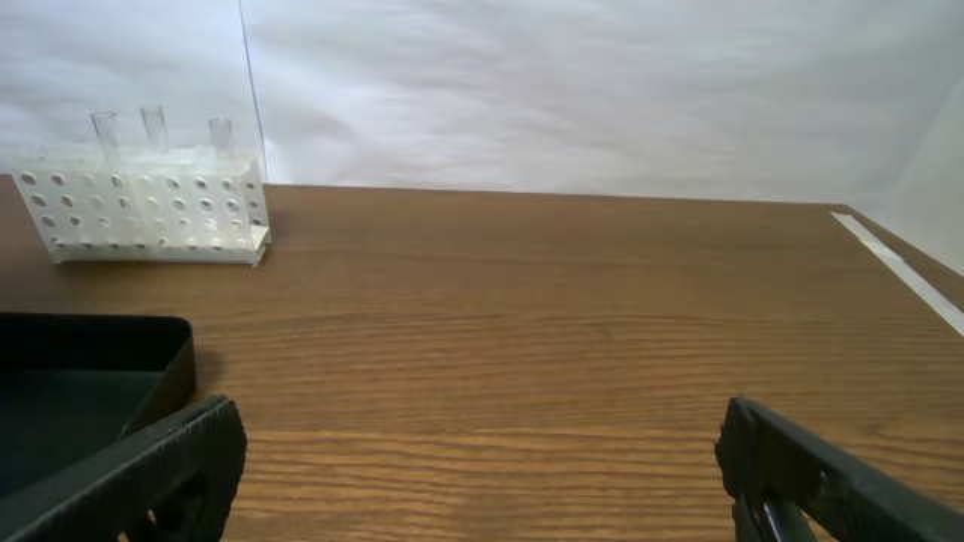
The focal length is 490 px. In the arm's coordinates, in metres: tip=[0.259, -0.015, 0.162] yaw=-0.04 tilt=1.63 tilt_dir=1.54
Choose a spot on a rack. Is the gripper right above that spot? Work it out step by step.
Rack: at (143, 211)
Where the gripper would land: below the picture
Gap right in the picture ≈ -0.309 m
Gap up in the picture ≈ 0.301 m
Picture right, in the arm's axes = (cos(yaw), sin(yaw)) = (cos(-0.04), sin(-0.04)) = (0.999, -0.040)
Picture up, in the arm's axes = (-sin(yaw), cos(yaw)) = (0.040, 0.999)
Move = gap right · picture right + gap up · picture up = -0.309 · (0.999, -0.040) + 0.301 · (0.040, 0.999) = (-0.297, 0.313) m
Target = tip + move = (0.259, -0.015) + (-0.297, 0.313) = (-0.038, 0.298) m
Length of the move = √((-0.297)² + 0.313²) = 0.431 m
Lined up (within 0.02 m)? 0.431 ≥ 0.02, so no
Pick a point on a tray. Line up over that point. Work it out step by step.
Tray: at (76, 375)
Where the gripper would land: below the picture
Gap right in the picture ≈ -0.271 m
Gap up in the picture ≈ 0.153 m
Picture right, in the arm's axes = (cos(yaw), sin(yaw)) = (cos(-0.04), sin(-0.04)) = (0.999, -0.040)
Picture up, in the arm's axes = (-sin(yaw), cos(yaw)) = (0.040, 0.999)
Move = gap right · picture right + gap up · picture up = -0.271 · (0.999, -0.040) + 0.153 · (0.040, 0.999) = (-0.265, 0.164) m
Target = tip + move = (0.259, -0.015) + (-0.265, 0.164) = (-0.006, 0.149) m
Length of the move = √((-0.265)² + 0.164²) = 0.312 m
Lined up already (within 0.02 m)? 0.312 ≥ 0.02, so no
